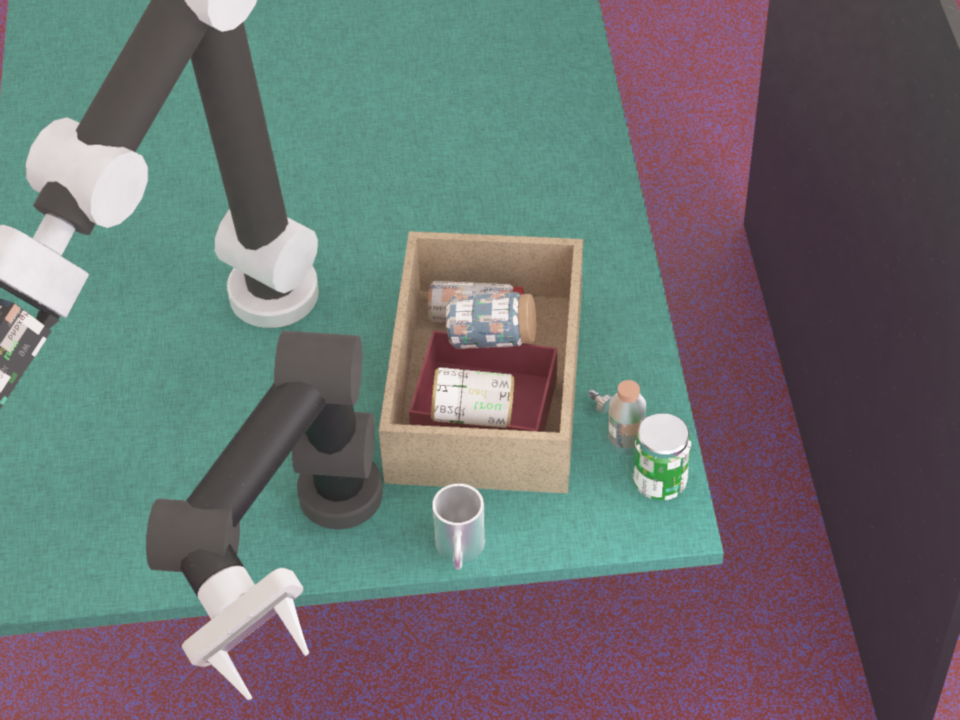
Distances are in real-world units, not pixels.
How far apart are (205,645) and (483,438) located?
506 millimetres

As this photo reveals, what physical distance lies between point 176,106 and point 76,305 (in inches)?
18.19

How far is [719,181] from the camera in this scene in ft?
13.751

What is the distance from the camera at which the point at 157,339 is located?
291.3 cm

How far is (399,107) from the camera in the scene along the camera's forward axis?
323.6 cm

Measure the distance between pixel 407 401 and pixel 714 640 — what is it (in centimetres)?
92.4

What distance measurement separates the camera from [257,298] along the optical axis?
2.915 metres

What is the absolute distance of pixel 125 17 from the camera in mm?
3405

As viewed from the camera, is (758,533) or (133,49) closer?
(133,49)

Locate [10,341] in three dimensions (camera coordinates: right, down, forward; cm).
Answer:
(-58.5, -2.3, 240.1)

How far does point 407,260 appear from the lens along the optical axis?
2.842 m

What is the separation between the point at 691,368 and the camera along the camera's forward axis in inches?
151.59

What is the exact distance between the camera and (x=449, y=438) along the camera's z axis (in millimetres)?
2636

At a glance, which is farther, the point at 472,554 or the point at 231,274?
the point at 231,274

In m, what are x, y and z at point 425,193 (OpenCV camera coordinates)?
(-0.088, -0.268, 3.102)

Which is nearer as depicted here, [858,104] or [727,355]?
[858,104]

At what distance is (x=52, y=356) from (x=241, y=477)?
0.629 meters
